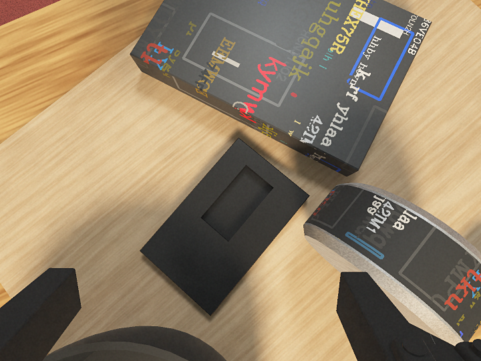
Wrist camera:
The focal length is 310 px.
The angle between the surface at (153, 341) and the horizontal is 88 deg.
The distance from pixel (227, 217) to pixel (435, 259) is 119 mm.
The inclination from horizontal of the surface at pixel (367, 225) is 39 deg.
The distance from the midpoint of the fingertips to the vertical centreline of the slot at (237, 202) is 36 mm.
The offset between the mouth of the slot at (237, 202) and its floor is 7 mm.
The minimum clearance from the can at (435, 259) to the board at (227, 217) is 16 mm.
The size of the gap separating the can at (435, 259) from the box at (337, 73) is 17 mm.
